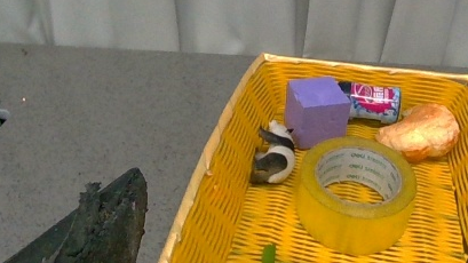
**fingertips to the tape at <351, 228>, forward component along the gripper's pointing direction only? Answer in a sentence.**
Depth-wise, along the approach, the tape at <351, 228> lies in front of the fingers by 21.0 centimeters.

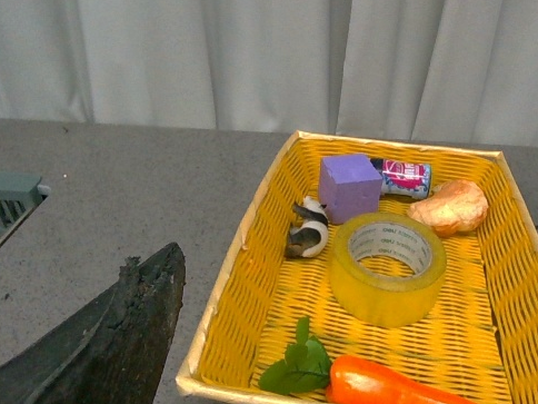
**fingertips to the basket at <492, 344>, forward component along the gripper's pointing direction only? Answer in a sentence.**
Depth-wise, along the approach, the basket at <492, 344> lies in front of the fingers by 19.5 centimeters.

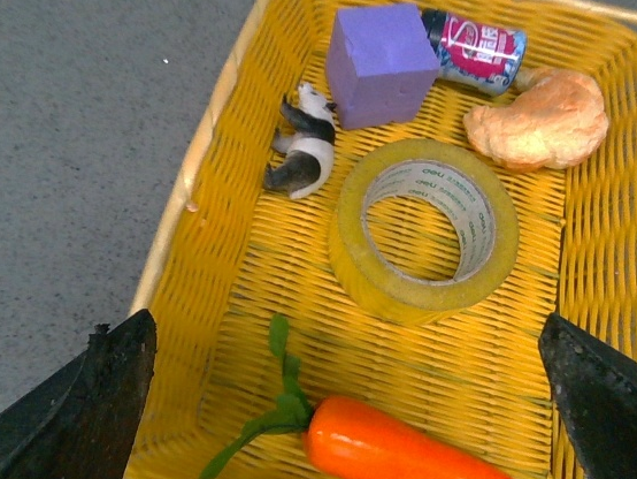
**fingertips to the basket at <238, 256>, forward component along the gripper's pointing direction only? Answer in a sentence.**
Depth-wise, along the approach, the basket at <238, 256> lies in front of the fingers by 17.8 centimeters.

